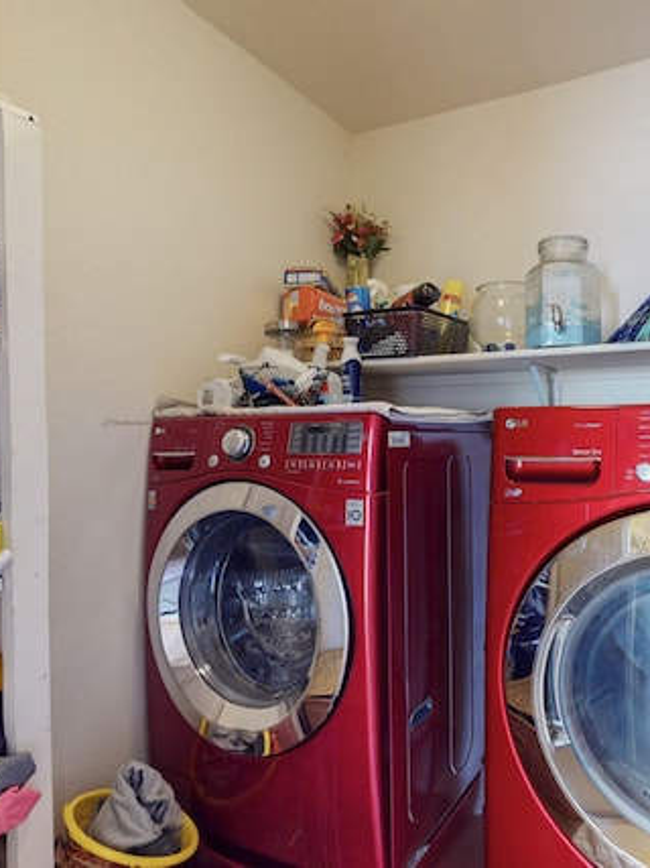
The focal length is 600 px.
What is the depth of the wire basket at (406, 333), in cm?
182.9
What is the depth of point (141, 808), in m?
1.246
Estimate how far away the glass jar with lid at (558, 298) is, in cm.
168.9
